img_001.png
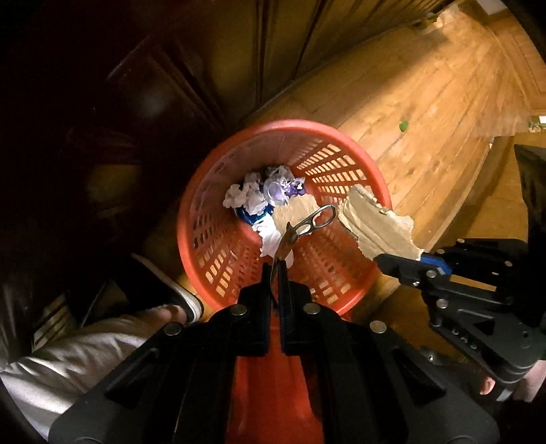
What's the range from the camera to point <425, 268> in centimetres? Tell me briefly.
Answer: Roughly 11.8 centimetres from the viewpoint.
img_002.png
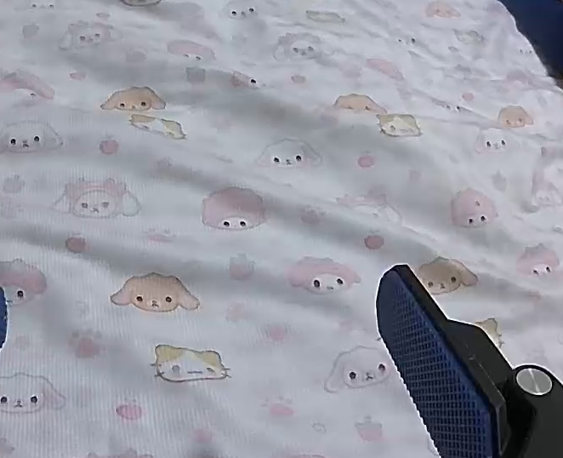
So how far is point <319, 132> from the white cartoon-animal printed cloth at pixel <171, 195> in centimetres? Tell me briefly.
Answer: About 9.9 centimetres.
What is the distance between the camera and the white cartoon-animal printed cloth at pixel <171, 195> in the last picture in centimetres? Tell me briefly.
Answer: Looks like 25.4 centimetres.
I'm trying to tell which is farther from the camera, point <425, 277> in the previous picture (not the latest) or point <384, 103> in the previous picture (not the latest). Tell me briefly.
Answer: It's point <384, 103> in the previous picture (not the latest).
